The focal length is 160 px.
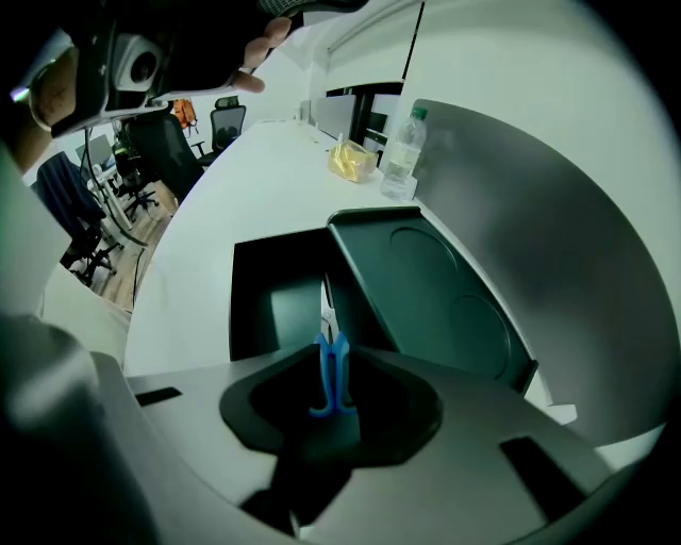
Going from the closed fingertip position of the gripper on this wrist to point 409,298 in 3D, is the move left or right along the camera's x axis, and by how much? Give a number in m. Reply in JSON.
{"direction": "right", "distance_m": 0.066}

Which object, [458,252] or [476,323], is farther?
[458,252]

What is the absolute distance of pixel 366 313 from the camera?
0.126 meters

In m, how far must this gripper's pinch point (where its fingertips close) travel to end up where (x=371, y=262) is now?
0.080

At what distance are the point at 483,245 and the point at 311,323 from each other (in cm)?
33.5

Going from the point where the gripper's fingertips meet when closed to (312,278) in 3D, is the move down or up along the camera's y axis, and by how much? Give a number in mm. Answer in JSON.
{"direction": "up", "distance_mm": 40}

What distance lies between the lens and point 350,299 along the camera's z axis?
0.490 feet

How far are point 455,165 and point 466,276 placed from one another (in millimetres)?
265

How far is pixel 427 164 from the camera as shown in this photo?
0.324 m

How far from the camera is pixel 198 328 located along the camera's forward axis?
14.7 centimetres

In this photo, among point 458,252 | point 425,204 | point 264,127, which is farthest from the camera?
point 264,127

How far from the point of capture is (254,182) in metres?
0.360

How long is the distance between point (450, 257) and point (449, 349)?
0.111 m

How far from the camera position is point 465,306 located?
0.129m

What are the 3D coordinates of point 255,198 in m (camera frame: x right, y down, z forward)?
(-0.182, -0.154, 0.315)

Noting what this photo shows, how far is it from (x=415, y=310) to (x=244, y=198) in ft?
1.251

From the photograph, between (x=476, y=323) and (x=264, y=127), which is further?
(x=264, y=127)

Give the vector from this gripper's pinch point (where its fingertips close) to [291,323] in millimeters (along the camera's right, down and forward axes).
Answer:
(-45, 7, 62)

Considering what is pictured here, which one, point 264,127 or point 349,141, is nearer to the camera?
point 349,141

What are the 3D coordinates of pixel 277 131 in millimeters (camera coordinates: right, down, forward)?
(-425, -953, 874)

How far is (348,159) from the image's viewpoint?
0.417 metres

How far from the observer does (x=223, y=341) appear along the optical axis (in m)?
0.146

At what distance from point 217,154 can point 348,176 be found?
2.007 metres

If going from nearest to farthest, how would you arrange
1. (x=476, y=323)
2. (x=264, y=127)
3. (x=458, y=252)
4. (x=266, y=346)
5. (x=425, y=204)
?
(x=476, y=323) < (x=266, y=346) < (x=458, y=252) < (x=425, y=204) < (x=264, y=127)

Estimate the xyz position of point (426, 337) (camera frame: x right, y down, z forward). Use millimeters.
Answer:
(67, 53, 108)

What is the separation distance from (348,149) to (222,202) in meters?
0.371

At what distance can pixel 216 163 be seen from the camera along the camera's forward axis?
439mm
